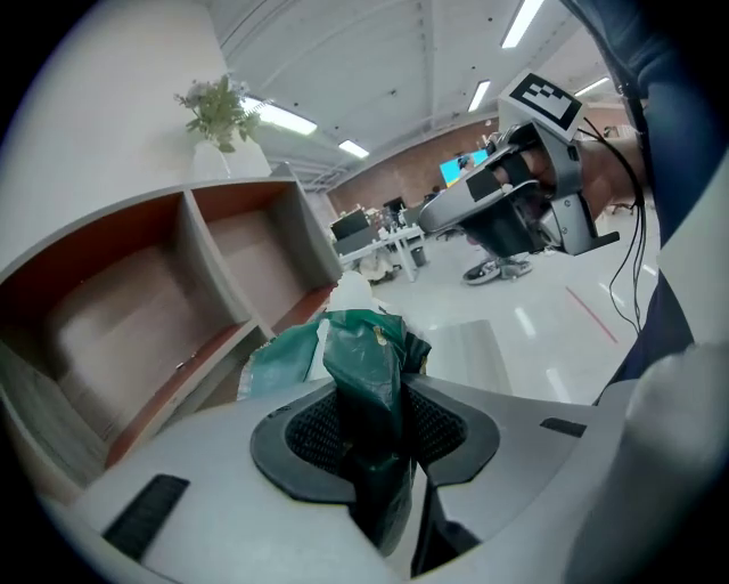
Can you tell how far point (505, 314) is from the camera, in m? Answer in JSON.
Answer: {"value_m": 1.24}
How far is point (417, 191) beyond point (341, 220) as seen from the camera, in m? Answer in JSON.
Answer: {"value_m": 1.59}
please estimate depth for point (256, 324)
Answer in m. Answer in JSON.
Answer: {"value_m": 0.21}
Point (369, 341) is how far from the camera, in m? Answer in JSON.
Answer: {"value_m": 0.10}
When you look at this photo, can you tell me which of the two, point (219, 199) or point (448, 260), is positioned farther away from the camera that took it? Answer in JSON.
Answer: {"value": "point (448, 260)"}
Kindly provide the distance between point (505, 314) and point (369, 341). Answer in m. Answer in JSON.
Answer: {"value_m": 1.64}
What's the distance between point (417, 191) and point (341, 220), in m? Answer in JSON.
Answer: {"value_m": 2.87}
